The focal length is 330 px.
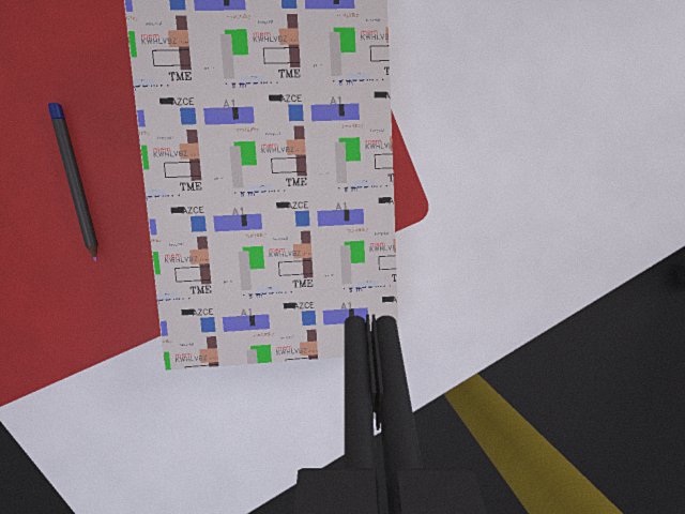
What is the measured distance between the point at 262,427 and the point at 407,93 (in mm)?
292

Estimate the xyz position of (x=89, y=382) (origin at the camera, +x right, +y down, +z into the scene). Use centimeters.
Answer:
(-20.0, 9.9, 26.4)

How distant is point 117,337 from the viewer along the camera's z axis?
0.857 ft

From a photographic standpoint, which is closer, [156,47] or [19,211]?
[156,47]

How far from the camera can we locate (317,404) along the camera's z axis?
0.277 meters

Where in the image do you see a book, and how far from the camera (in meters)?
[264,174], 0.223 meters

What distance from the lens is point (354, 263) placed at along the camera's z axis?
0.765 feet

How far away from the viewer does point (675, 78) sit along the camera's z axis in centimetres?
26.9

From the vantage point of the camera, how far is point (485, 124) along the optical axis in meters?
0.263

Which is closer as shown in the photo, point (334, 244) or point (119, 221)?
point (334, 244)

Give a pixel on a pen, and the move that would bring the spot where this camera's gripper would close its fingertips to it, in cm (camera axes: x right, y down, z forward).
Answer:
[74,178], offset (-20.4, -8.7, 11.0)

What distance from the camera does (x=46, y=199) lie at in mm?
248

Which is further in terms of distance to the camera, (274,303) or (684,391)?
(684,391)

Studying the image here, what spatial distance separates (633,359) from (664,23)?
1094 millimetres

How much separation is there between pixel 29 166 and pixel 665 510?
5.744ft

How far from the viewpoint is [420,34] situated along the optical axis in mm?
253

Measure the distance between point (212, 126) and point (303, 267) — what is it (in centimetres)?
11.0

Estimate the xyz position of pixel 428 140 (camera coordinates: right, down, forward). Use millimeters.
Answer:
(68, -91, 261)

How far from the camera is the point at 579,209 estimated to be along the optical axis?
0.275 m
